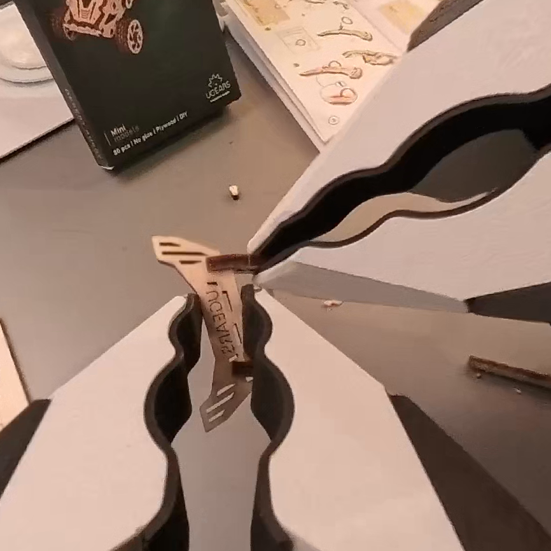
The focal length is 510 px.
Query: i need the depth for the open booklet at pixel (330, 49)
Tell me briefly.
Result: That's 0.352 metres.
Query: How far does the surface at (203, 510) lie from the point of view of this shot? Tell me briefly.
Result: It's 0.185 metres away.
Query: What distance is the surface at (27, 513) from the camera at? Tell me briefly.
Result: It's about 0.065 metres away.
Query: Taking 0.13 metres as the threshold, is the surface at (263, 480) beyond it from the camera?
Result: No.
Query: Along the viewing direction, how far away is the surface at (16, 182)? Tell me briefly.
Result: The surface at (16, 182) sits about 0.305 metres away.
